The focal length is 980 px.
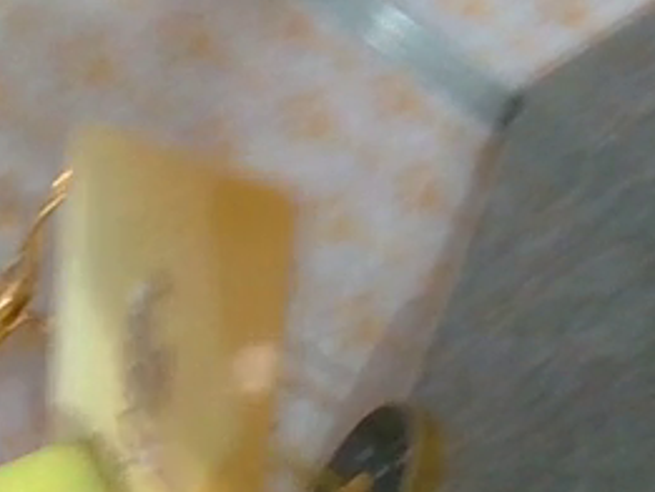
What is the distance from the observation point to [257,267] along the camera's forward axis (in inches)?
5.07

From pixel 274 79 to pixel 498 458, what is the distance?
41.8 cm

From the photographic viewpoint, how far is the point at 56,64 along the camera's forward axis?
0.797m

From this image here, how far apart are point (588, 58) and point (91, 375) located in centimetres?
71.4

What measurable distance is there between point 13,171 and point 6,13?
0.431 feet

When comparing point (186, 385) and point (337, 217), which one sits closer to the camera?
point (186, 385)

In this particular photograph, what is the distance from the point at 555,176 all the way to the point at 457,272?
0.392ft

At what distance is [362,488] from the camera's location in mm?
698

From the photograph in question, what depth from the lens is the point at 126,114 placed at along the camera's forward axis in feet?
2.668

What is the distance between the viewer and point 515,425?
603 mm

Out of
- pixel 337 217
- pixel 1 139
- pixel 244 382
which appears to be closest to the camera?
pixel 244 382

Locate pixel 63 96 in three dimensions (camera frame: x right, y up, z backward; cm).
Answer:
(-21.2, 12.1, -79.4)

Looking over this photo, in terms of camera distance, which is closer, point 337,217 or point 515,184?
point 515,184

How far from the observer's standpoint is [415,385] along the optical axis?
2.498ft

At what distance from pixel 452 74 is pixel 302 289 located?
0.259 meters

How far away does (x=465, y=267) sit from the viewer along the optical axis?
0.797 meters

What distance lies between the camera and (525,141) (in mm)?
823

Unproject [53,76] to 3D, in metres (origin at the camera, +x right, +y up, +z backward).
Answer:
(-0.220, 0.137, -0.794)

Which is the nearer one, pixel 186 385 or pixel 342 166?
pixel 186 385

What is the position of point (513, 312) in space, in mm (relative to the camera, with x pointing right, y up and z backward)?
(130, -46, -685)

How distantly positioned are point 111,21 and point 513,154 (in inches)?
14.10

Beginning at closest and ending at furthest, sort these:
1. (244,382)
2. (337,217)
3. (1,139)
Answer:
(244,382) → (1,139) → (337,217)

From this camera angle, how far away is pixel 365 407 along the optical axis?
2.679ft
